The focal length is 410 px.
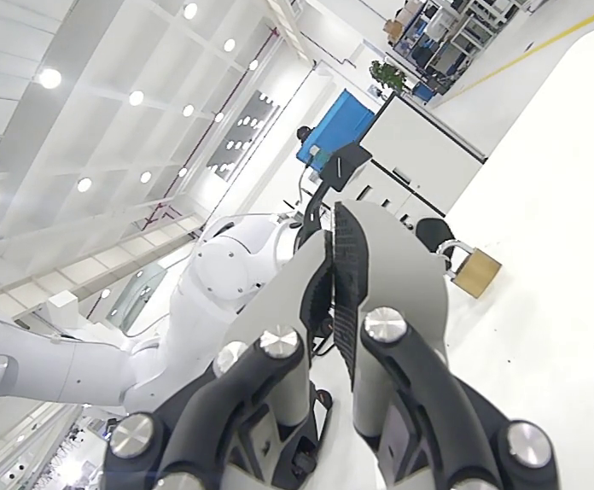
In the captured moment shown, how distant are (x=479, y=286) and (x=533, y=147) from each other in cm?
22.4

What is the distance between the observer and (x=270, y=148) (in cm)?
666.5

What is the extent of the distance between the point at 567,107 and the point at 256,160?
643.5 cm

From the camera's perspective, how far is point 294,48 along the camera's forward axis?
6.527 meters

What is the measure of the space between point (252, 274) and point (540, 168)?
354mm

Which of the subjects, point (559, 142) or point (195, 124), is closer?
point (559, 142)

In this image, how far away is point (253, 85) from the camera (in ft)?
21.791

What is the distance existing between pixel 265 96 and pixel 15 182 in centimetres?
386.8

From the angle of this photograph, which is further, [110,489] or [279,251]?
[279,251]

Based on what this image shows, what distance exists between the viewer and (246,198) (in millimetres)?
6745

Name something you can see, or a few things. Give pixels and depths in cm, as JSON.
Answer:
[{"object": "padlock", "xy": [475, 268], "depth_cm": 40.9}]

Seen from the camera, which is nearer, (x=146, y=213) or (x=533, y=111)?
(x=533, y=111)

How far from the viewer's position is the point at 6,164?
4.463 metres

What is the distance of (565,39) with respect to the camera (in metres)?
3.005

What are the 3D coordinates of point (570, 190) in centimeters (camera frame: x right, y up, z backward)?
(26.0, 5.2, -37.0)

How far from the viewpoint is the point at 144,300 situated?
23.212 feet

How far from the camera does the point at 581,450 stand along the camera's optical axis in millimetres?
208

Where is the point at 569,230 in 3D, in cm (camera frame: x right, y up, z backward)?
(23.3, 1.3, -33.5)
